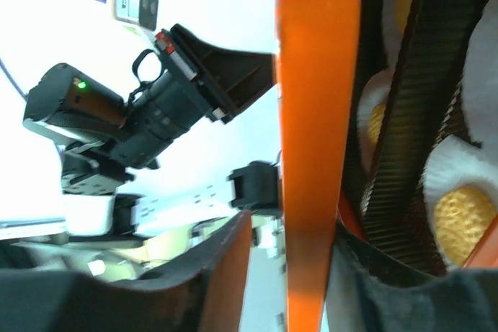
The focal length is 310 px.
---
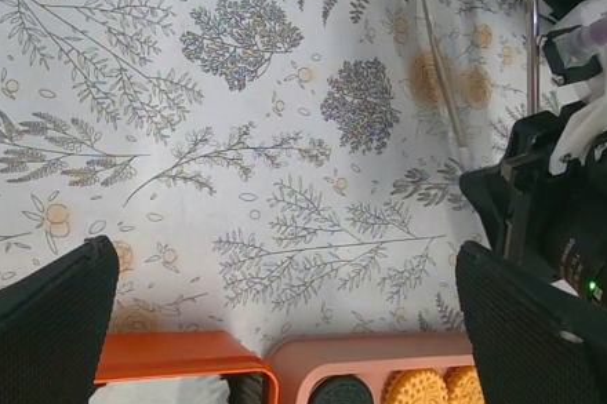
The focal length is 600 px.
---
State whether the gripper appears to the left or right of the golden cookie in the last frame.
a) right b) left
b

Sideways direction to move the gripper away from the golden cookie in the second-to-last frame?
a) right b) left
b

